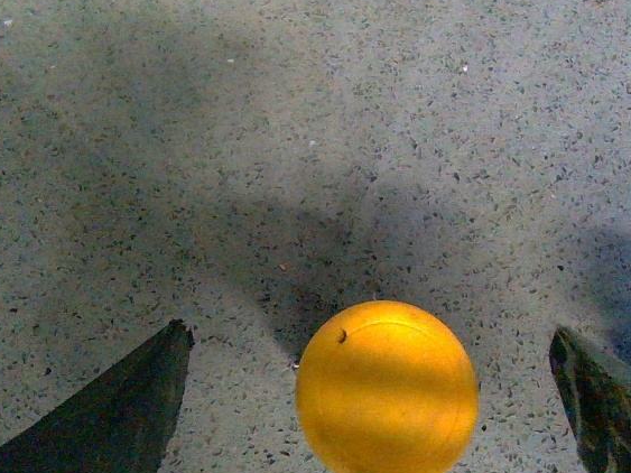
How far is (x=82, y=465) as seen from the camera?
6.5 cm

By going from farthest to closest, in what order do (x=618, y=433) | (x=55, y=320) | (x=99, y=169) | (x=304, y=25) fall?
(x=304, y=25), (x=99, y=169), (x=55, y=320), (x=618, y=433)

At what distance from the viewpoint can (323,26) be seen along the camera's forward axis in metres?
0.22

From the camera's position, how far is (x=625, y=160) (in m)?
0.19

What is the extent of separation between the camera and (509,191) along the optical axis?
187 mm

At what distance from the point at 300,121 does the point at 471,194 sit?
0.08 metres

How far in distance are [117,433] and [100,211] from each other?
13.1cm

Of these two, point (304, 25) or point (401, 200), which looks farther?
point (304, 25)

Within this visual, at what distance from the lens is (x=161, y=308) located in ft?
0.56

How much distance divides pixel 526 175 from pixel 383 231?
0.223ft

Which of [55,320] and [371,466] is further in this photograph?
[55,320]

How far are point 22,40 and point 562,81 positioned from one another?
25.6cm

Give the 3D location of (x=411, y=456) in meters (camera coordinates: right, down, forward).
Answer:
(0.018, 0.041, 0.083)

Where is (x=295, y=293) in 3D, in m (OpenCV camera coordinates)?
(-0.008, 0.022, 0.172)

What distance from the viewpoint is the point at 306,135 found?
19.7 cm

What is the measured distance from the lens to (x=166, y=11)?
0.22m

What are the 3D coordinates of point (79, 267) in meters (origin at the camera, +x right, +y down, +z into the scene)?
(-0.092, 0.012, 0.176)

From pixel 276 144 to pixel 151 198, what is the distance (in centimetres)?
5.7

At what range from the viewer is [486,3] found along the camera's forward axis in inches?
8.84

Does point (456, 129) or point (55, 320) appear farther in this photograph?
point (456, 129)

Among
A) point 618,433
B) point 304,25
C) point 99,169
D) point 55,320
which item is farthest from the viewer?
point 304,25

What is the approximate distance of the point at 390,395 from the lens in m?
0.09
